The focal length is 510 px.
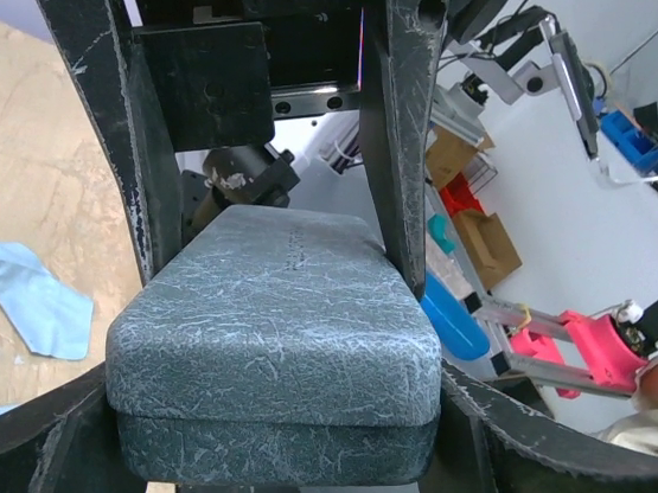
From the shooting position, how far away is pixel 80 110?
59.0 centimetres

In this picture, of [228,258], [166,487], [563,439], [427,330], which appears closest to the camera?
[563,439]

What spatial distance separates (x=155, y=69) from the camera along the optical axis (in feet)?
0.552

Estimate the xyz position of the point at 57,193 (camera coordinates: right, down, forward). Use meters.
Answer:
(-0.268, -0.052, 0.492)

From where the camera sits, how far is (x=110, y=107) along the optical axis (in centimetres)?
13.5

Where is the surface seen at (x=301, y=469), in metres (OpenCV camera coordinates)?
(-0.005, 0.043, 0.097)

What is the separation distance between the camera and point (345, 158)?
2.883 ft

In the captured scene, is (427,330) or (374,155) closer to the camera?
(427,330)

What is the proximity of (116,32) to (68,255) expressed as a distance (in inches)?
14.76

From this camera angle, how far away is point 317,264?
0.141 meters

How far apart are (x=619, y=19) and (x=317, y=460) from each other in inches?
127.37

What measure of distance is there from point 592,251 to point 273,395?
2.662 metres

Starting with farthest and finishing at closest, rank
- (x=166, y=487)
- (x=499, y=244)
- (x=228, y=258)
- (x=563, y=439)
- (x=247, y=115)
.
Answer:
(x=499, y=244), (x=166, y=487), (x=247, y=115), (x=228, y=258), (x=563, y=439)

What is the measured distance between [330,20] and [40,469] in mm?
158

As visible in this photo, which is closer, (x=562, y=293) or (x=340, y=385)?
(x=340, y=385)

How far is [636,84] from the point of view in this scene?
2.842 metres

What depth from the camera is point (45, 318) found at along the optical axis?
0.400m

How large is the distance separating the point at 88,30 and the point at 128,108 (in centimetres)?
2.1

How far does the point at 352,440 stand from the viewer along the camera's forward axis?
97 millimetres

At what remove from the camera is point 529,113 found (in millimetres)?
2946

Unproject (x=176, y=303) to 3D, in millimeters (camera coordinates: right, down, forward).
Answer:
(-32, 12, 104)

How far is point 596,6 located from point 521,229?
1.157 m
